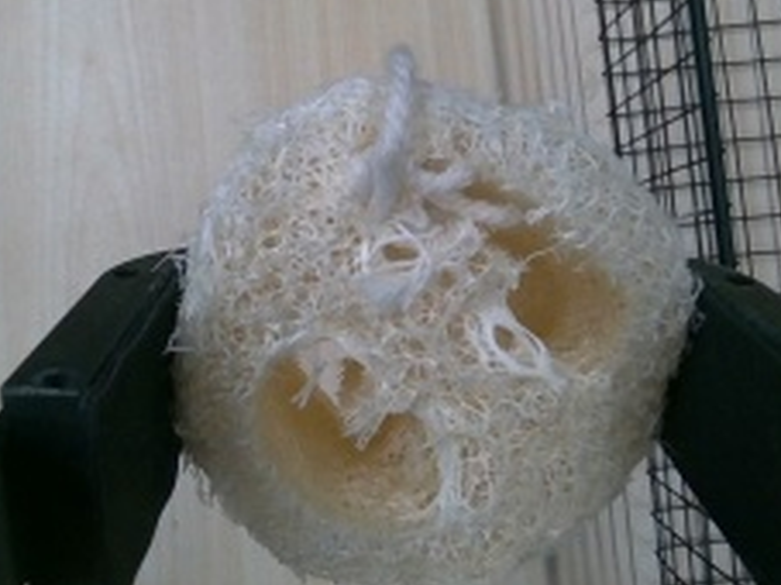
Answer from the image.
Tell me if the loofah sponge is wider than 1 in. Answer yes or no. Yes.
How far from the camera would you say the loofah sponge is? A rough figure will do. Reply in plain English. About 3 in.
